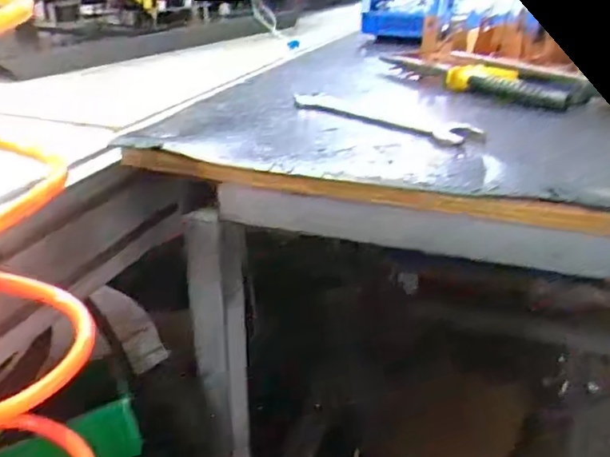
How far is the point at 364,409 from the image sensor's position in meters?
1.016

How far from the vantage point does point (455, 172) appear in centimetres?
33.8

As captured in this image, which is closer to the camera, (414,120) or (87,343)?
(87,343)

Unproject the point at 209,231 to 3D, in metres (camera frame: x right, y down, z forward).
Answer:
(-0.065, 0.002, 0.400)

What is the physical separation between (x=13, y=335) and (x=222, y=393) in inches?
6.39

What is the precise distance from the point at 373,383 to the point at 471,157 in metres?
0.711

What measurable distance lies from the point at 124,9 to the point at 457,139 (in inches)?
21.63

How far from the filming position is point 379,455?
976 millimetres

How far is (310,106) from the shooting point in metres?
0.478

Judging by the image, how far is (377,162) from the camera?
1.169 ft

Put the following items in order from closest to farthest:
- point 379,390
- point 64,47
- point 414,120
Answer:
1. point 414,120
2. point 64,47
3. point 379,390

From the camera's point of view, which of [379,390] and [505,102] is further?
[379,390]

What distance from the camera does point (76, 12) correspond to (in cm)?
75.3

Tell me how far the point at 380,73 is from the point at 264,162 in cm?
28.5

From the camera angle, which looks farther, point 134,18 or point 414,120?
point 134,18

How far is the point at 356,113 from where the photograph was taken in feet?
1.494

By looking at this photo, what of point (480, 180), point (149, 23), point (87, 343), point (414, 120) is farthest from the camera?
point (149, 23)

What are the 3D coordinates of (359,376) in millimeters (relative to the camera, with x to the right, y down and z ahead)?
(94, 256, 1022)

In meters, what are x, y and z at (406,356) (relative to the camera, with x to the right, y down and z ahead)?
(0.164, 0.207, 0.956)

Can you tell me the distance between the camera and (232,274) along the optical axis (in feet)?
1.398

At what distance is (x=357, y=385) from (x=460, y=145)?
28.40 inches

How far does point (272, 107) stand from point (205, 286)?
16.0 centimetres

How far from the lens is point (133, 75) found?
0.635 meters
